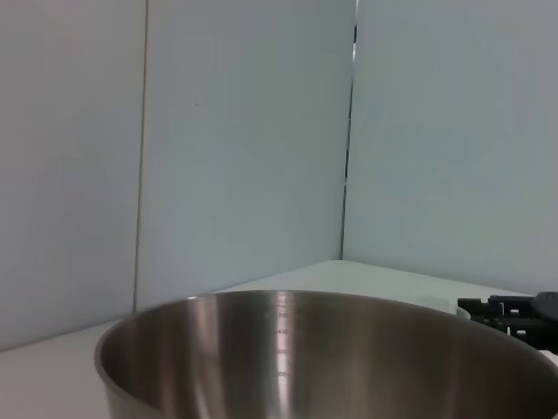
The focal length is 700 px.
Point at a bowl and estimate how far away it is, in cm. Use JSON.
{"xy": [327, 370], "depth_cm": 42.6}
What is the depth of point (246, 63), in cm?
78.8
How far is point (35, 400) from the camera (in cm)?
48.1
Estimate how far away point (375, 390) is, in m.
0.415
